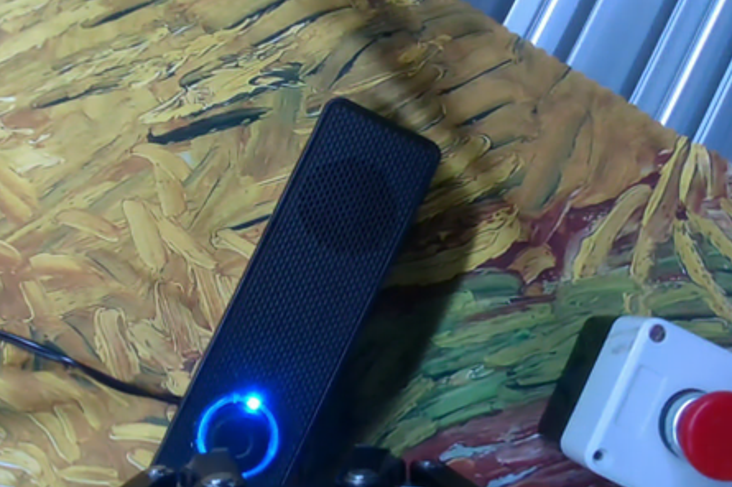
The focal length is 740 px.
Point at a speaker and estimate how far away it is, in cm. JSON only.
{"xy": [260, 387], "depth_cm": 32.9}
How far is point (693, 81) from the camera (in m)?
0.393
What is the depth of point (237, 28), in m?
0.390
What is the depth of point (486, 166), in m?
0.386
